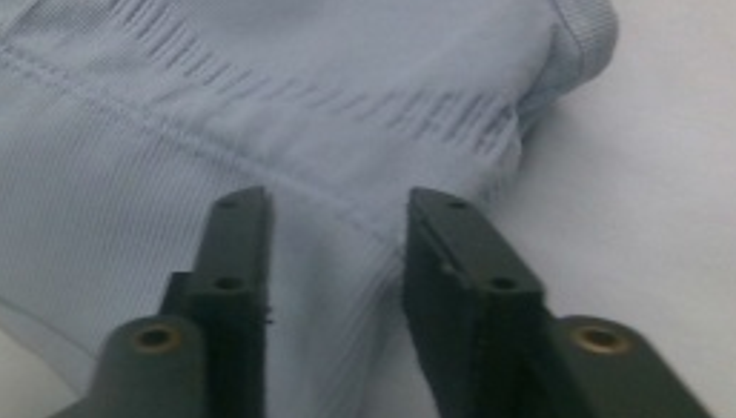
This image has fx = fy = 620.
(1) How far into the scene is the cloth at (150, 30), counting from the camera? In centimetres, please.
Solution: That's 14.3 cm.
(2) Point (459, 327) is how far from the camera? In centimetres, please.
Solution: Its depth is about 7.7 cm.
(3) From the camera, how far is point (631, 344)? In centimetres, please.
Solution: Depth: 7.0 cm.
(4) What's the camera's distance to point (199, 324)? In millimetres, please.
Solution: I'd say 69 mm.
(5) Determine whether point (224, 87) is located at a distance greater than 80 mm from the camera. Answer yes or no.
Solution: Yes
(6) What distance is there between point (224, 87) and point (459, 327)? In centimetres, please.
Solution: It comes to 7.3 cm.
